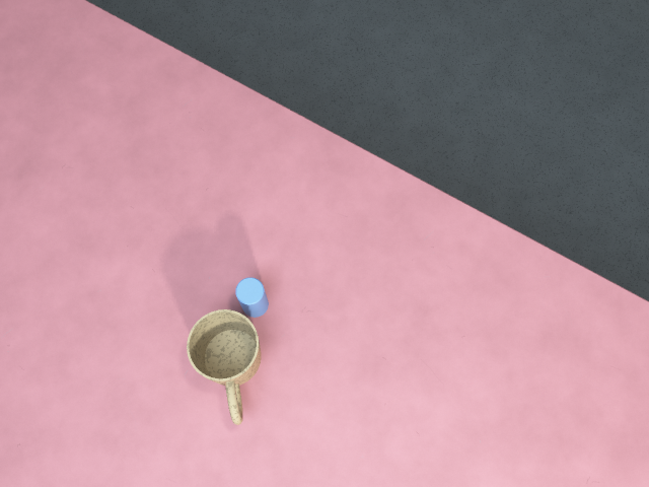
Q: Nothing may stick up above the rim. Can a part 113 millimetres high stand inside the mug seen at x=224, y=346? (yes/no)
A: No.
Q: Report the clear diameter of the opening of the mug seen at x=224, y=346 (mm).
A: 70
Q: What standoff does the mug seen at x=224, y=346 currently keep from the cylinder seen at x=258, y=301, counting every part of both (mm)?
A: 14
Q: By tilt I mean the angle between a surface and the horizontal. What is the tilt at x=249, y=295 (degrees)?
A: 0
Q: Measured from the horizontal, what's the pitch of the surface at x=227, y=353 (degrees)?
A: 0
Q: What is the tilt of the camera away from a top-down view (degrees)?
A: 20
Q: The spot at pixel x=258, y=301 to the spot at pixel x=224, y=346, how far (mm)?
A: 79
